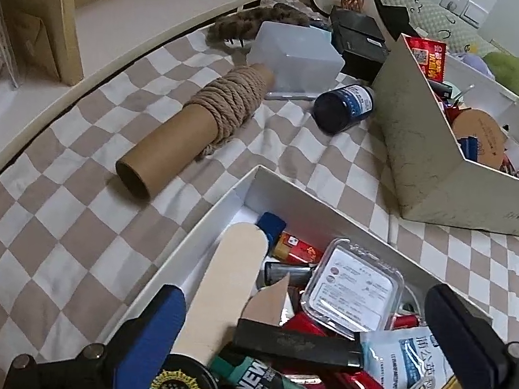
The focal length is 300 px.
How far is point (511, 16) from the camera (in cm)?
71.7
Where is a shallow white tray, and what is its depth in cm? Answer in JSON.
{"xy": [325, 206], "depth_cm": 23.2}
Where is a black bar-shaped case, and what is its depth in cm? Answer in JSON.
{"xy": [298, 345], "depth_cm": 16.2}
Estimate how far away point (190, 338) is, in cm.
16.1
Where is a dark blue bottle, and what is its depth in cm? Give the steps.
Pixel: (344, 107)
Endpoints: (334, 89), (353, 126)
Span in pixels = sqrt((353 - 334)**2 + (126 - 89)**2) = 42 px
Real span ~ 5.0 cm
Depth = focal length * real span / span in pixels = 300 * 5.0 / 42 = 35.7 cm
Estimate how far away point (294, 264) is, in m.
0.229
